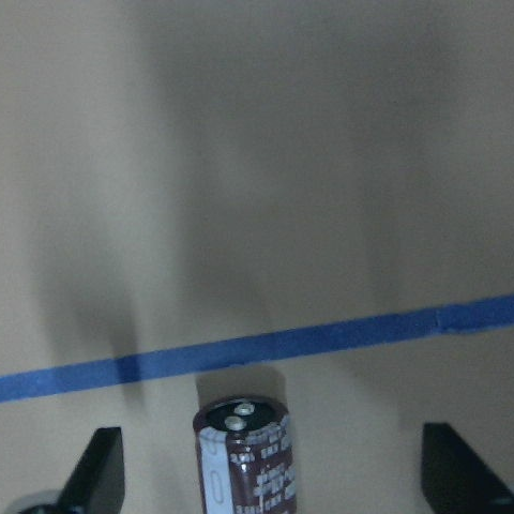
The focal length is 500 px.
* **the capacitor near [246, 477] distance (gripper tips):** 20 millimeters.
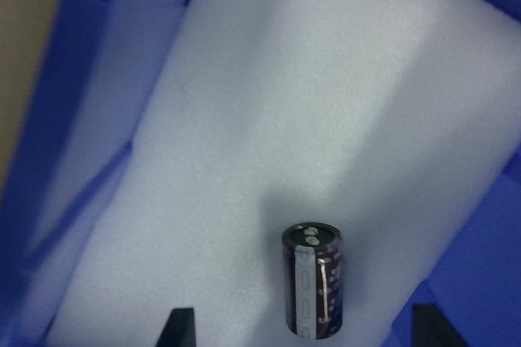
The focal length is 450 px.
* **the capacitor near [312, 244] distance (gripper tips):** 71 millimeters.
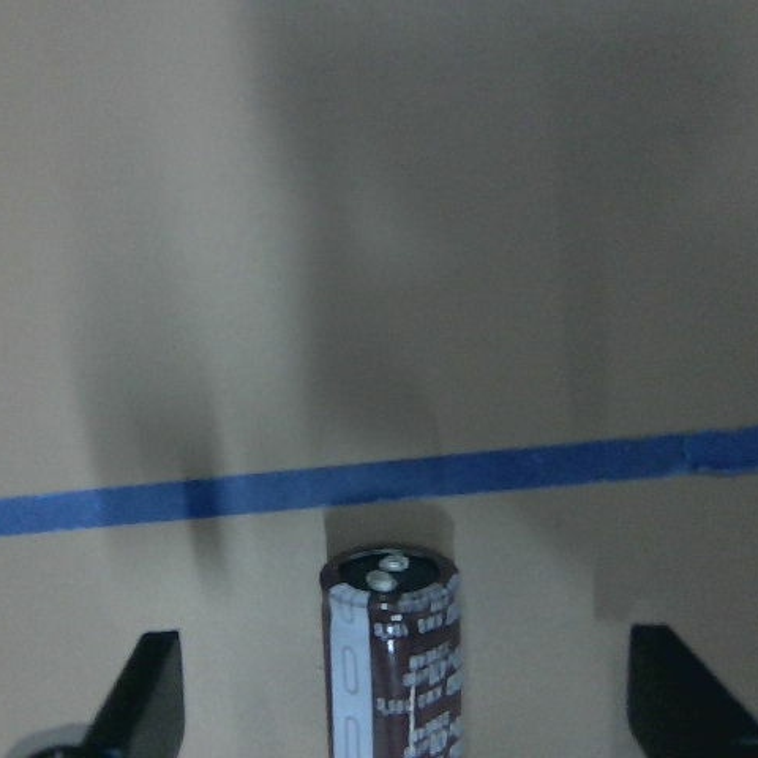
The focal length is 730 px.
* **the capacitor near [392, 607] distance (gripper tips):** 21 millimeters.
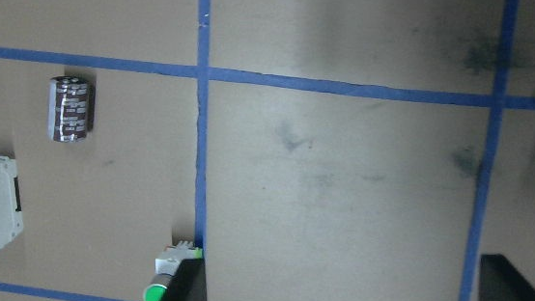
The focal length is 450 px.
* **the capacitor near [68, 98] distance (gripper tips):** 299 millimeters.
